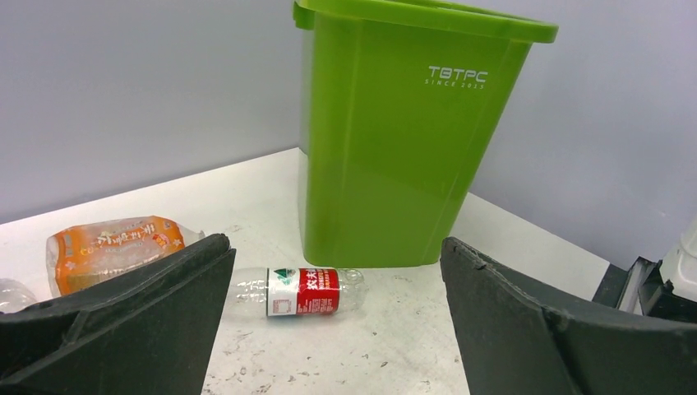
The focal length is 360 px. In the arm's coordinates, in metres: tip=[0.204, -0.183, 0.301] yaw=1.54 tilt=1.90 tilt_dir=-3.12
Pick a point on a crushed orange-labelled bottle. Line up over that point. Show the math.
Crushed orange-labelled bottle: pixel (95, 251)
Where the gripper would land: below the picture
Gap right in the picture ~ -0.277 m
Gap up in the picture ~ 0.219 m
Picture right, in the arm's axes = (cos(yaw), sin(yaw)) = (cos(1.54), sin(1.54)) = (0.031, 1.000)
Picture up, in the arm's axes = (-sin(yaw), cos(yaw)) = (-1.000, 0.031)
Move = gap right * picture right + gap up * picture up = -0.277 * (0.031, 1.000) + 0.219 * (-1.000, 0.031) = (-0.228, -0.270) m
Goal = tip + move = (0.204, -0.183) + (-0.228, -0.270) = (-0.024, -0.453) m
Length of the move = sqrt((-0.228)**2 + (-0.270)**2) = 0.353 m
Already lined up (within 0.02 m)? 0.353 >= 0.02, so no
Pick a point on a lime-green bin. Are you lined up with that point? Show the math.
Lime-green bin: pixel (413, 62)
Where the gripper would land: below the picture
Gap right in the picture ~ 0.071 m
Gap up in the picture ~ 0.295 m
Picture right, in the arm's axes = (cos(yaw), sin(yaw)) = (cos(1.54), sin(1.54)) = (0.031, 1.000)
Picture up, in the arm's axes = (-sin(yaw), cos(yaw)) = (-1.000, 0.031)
Move = gap right * picture right + gap up * picture up = 0.071 * (0.031, 1.000) + 0.295 * (-1.000, 0.031) = (-0.293, 0.080) m
Goal = tip + move = (0.204, -0.183) + (-0.293, 0.080) = (-0.089, -0.103) m
Length of the move = sqrt((-0.293)**2 + 0.080**2) = 0.304 m
Lined up (within 0.02 m)? 0.304 >= 0.02, so no
